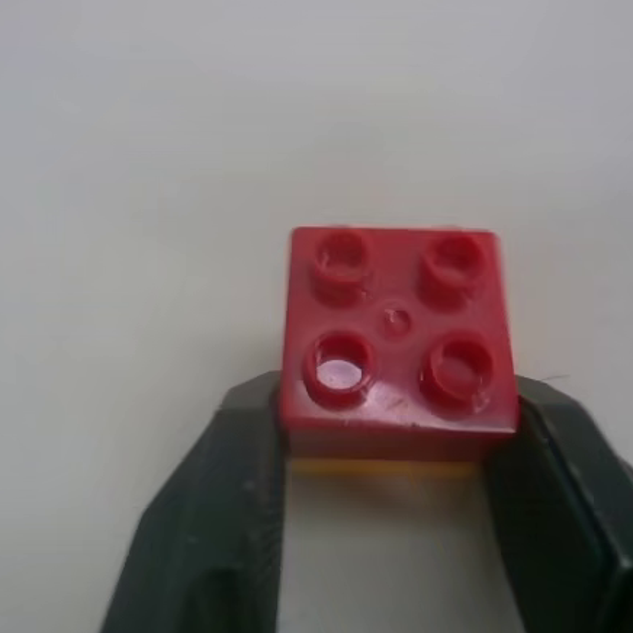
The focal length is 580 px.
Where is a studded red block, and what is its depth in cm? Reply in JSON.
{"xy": [398, 340], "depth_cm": 8.2}
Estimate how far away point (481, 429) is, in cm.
7.7
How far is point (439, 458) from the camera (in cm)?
8.7
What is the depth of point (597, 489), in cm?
6.4
